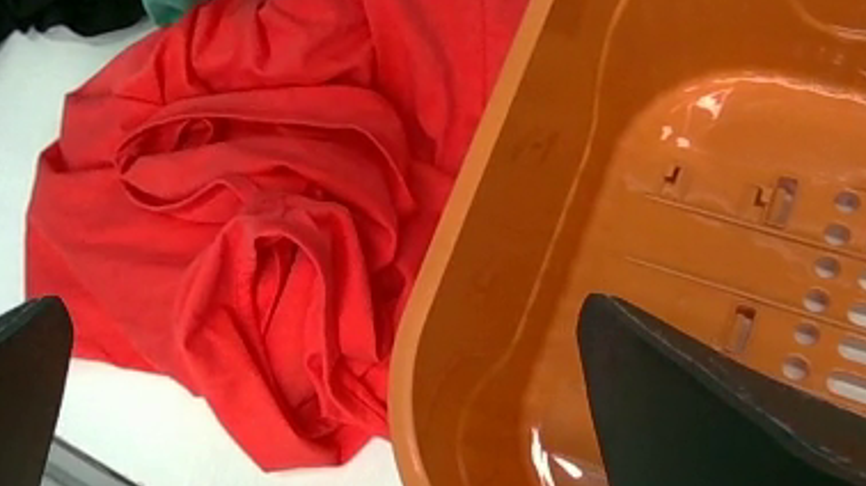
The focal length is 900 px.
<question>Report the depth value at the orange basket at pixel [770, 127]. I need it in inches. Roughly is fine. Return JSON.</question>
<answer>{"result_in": 16}</answer>
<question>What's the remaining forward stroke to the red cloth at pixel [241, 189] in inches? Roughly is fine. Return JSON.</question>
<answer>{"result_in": 8}</answer>
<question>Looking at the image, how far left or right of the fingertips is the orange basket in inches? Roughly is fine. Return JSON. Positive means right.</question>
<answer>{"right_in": 8}</answer>
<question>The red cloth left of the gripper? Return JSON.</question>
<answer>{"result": true}</answer>
